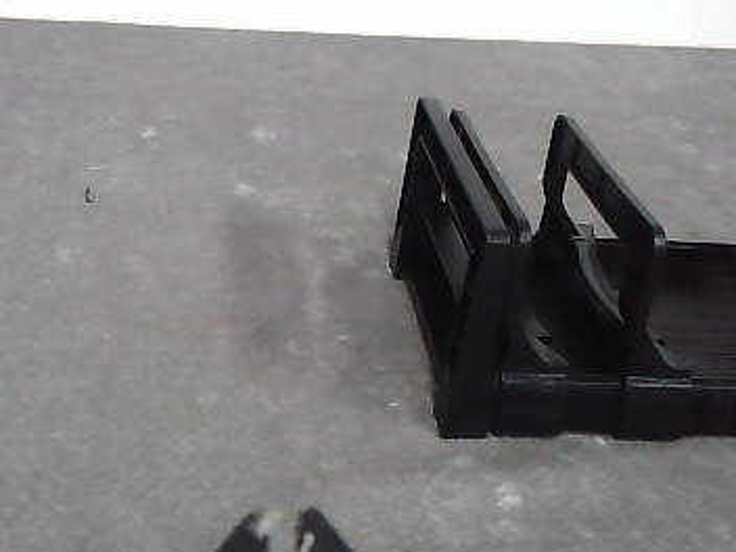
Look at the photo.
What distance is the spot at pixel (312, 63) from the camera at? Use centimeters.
Along the camera's viewing axis, the spot at pixel (312, 63) is 66.2 cm out.

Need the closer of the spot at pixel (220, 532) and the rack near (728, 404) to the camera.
Out of the spot at pixel (220, 532) and the rack near (728, 404), closest to the camera is the spot at pixel (220, 532).

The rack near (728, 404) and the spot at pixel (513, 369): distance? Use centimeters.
Going straight from the rack near (728, 404) to the spot at pixel (513, 369) covers 8.0 cm.

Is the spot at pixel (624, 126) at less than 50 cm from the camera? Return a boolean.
False

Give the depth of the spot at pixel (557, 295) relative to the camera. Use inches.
The spot at pixel (557, 295) is at a depth of 15.7 in.

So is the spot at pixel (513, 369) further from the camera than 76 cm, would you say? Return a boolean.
False

